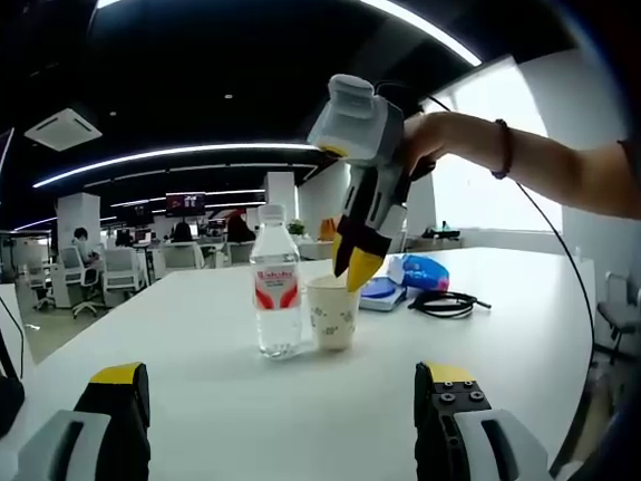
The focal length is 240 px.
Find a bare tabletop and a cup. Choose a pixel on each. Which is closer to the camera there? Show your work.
Bare tabletop: pixel (269, 420), depth ≈ 16.1 cm
Cup: pixel (332, 311), depth ≈ 26.4 cm
Compare the depths: 16.1 < 26.4
Closer: bare tabletop
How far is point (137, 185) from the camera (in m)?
4.777
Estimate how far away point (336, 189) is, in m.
4.979
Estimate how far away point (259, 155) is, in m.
4.974
